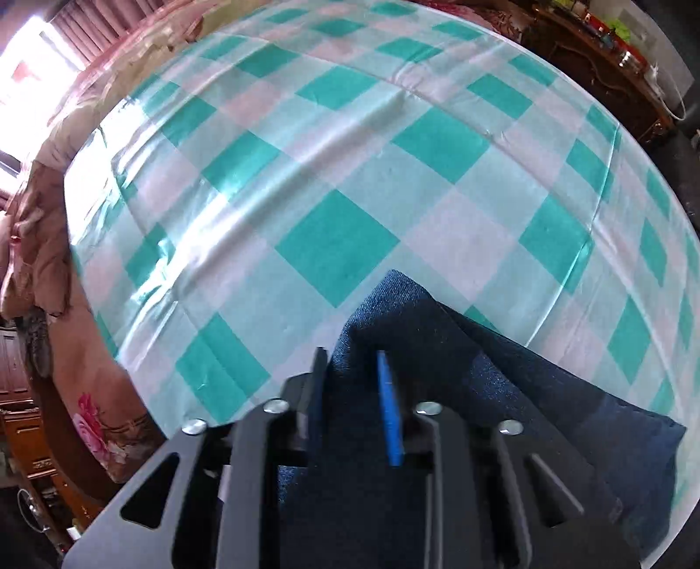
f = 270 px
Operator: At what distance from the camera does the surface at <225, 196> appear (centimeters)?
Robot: Estimated at 18.0 cm.
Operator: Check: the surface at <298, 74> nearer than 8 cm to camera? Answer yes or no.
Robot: no
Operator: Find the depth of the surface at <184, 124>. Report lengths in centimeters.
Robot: About 20.2 cm.
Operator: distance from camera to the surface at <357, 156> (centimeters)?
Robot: I'd estimate 17.4 cm.
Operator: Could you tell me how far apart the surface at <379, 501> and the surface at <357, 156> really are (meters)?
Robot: Around 0.223 m, point to point.
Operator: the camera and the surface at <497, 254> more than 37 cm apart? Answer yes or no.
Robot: no
